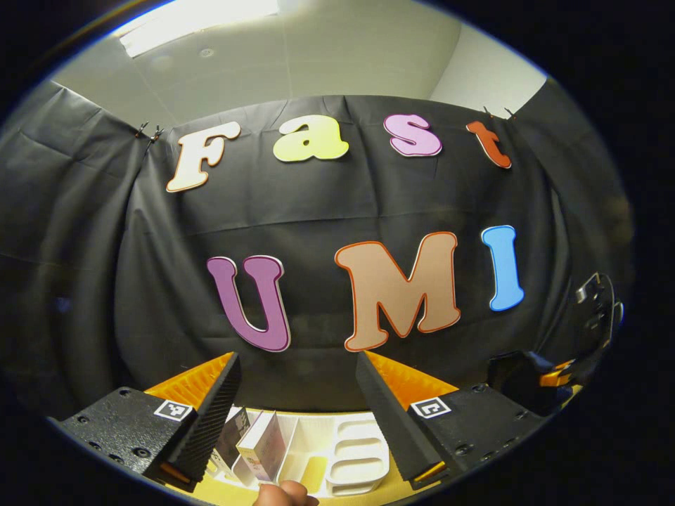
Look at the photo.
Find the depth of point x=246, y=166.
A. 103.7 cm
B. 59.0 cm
B

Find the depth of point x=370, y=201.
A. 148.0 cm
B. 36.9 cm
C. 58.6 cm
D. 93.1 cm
C

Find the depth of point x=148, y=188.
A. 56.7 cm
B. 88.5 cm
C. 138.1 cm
A

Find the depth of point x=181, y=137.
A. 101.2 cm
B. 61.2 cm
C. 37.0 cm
B

